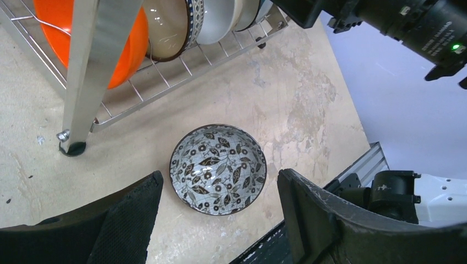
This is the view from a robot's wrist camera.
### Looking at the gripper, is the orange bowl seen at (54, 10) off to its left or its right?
left

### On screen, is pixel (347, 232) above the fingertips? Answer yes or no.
no

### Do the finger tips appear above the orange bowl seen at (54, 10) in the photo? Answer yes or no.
no

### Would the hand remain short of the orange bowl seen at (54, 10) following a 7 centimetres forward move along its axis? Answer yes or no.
yes

